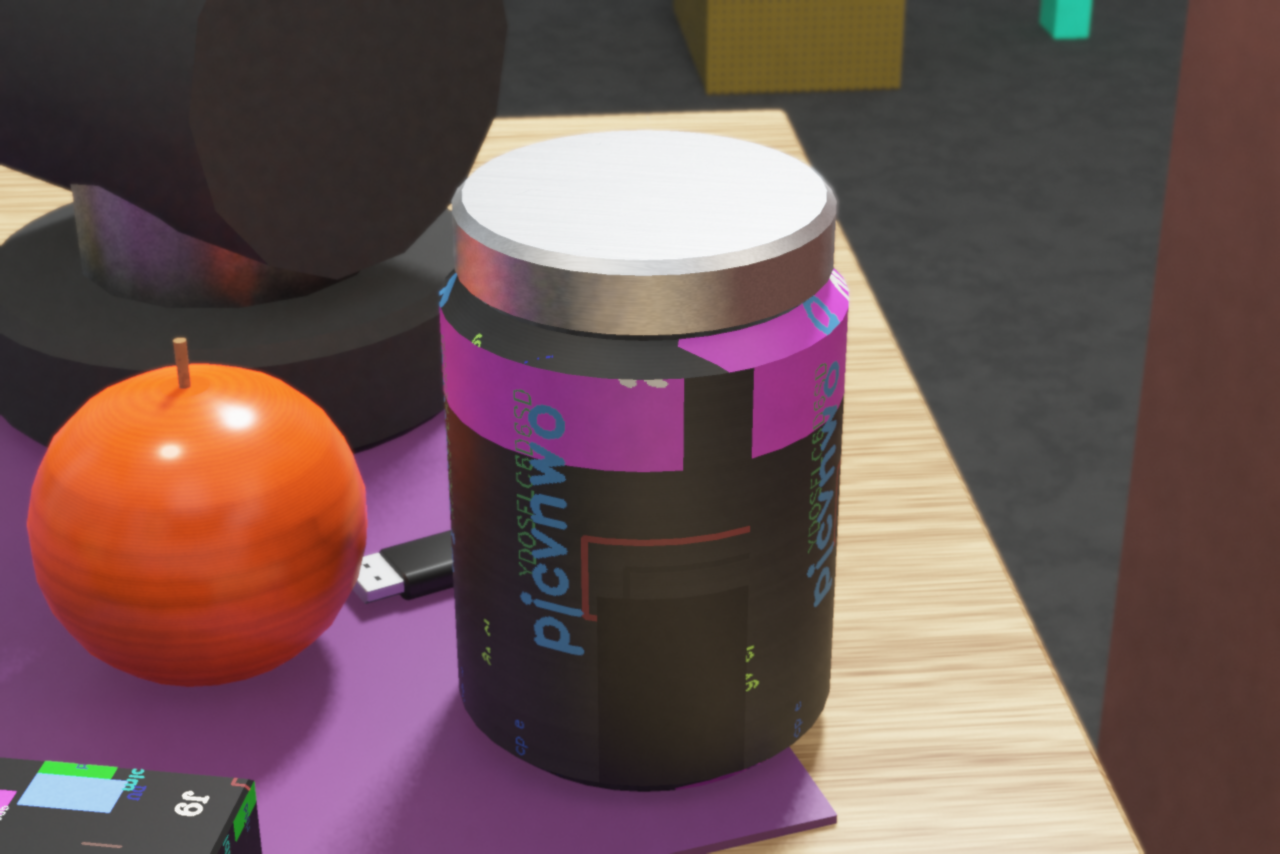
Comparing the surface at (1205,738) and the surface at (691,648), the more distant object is the surface at (1205,738).
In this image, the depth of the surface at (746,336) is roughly 354 millimeters.
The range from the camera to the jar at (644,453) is 355 millimeters.
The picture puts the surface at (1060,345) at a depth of 2557 millimeters.
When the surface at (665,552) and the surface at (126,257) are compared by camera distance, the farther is the surface at (126,257).
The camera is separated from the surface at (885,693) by 428 millimeters.
